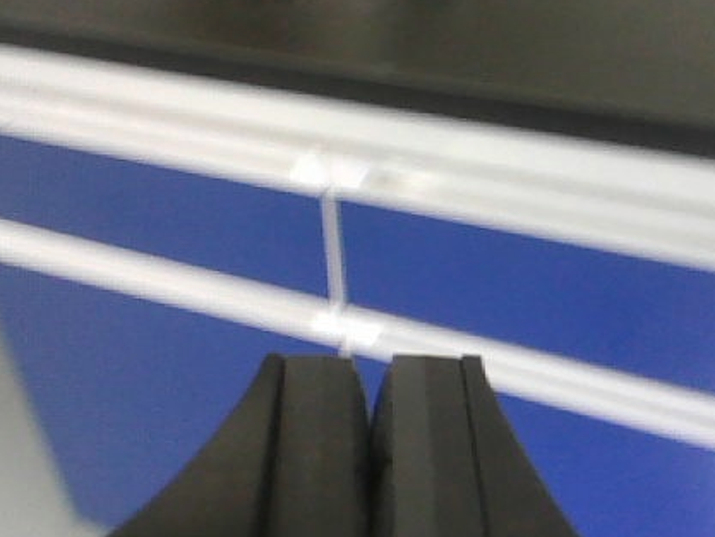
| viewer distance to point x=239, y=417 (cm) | 9.9 |
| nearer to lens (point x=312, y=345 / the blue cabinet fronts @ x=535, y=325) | blue cabinet fronts @ x=535, y=325 |
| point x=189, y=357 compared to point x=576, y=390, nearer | point x=576, y=390 |
